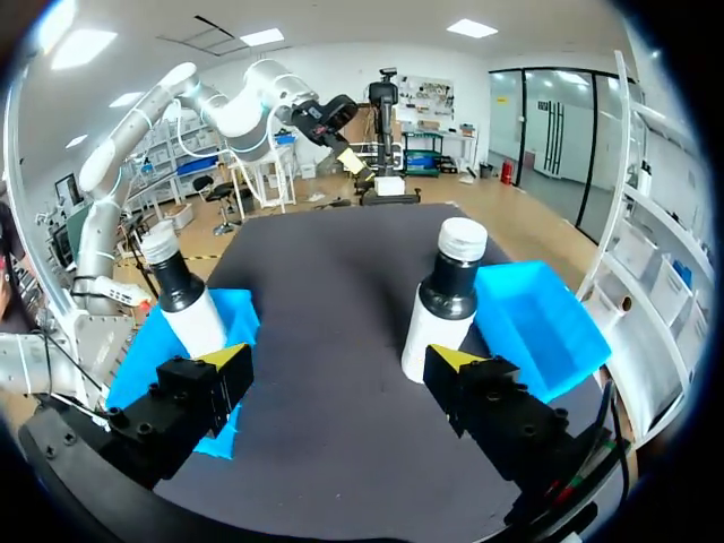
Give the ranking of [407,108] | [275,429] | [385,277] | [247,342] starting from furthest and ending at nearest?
1. [407,108]
2. [385,277]
3. [247,342]
4. [275,429]

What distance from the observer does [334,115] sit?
371mm

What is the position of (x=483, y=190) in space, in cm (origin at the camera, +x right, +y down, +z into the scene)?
(209.3, -114.8, 316.9)

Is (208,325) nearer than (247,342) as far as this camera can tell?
Yes

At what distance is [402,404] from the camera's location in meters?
0.24

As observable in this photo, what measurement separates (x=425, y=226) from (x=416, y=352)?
1.409ft

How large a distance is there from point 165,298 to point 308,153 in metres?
4.43

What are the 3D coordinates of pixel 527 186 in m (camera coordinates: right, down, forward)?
(3.191, -1.399, 3.217)

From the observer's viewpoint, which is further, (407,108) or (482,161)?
(482,161)

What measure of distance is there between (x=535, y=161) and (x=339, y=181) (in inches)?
135.75

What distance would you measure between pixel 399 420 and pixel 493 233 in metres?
2.44

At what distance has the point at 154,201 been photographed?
2.80 metres

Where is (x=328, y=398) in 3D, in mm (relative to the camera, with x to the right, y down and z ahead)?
(-24, 161, 255)

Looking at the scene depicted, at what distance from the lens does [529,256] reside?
178.3 cm

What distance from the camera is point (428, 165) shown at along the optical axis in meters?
3.79

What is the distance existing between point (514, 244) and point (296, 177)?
3.53 m

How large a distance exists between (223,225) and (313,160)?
2.38 meters

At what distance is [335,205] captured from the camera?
283.7cm

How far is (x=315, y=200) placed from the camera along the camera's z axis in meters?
3.01

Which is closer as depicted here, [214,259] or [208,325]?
[208,325]

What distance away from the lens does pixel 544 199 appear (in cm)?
283.8

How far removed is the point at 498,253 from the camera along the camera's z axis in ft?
1.60

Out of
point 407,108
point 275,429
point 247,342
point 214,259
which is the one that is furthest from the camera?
point 407,108
